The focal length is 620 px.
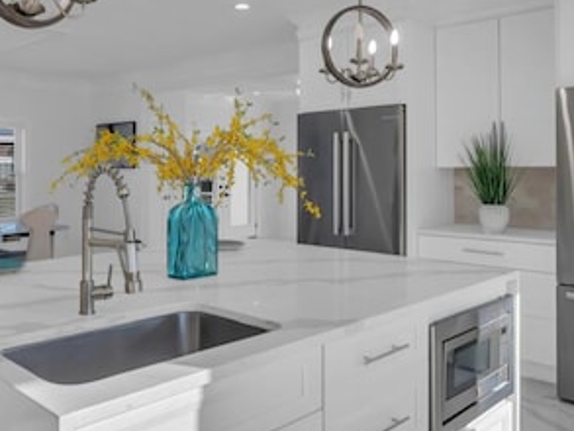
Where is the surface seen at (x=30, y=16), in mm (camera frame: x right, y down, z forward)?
(-653, -507, 1471)

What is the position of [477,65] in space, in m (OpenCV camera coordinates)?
(1.26, -1.03, 4.41)

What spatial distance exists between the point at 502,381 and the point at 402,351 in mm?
763

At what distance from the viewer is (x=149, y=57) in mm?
6460

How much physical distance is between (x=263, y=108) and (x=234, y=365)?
29.2 feet

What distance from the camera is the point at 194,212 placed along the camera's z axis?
2.17 meters

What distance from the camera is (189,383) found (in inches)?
49.1

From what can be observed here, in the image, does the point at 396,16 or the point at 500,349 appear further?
the point at 396,16

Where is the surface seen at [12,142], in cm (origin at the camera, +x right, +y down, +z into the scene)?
(-341, -91, 725)

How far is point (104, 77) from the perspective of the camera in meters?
7.63

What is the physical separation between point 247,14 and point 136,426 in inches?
160

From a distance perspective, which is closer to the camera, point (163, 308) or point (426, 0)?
point (163, 308)

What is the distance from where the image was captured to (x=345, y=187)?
4.67 meters

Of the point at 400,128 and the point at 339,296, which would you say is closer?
the point at 339,296

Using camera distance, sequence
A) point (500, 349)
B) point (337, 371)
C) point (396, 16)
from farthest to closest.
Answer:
point (396, 16) → point (500, 349) → point (337, 371)

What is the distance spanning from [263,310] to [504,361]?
1.15 m

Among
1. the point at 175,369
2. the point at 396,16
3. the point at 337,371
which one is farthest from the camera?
the point at 396,16

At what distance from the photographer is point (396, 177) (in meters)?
4.44

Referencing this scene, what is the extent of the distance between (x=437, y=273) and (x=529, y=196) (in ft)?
8.18

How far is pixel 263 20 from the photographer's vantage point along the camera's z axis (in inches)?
194

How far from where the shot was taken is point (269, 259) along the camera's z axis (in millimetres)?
2660

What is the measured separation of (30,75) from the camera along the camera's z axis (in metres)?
7.19

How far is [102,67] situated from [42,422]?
6508mm
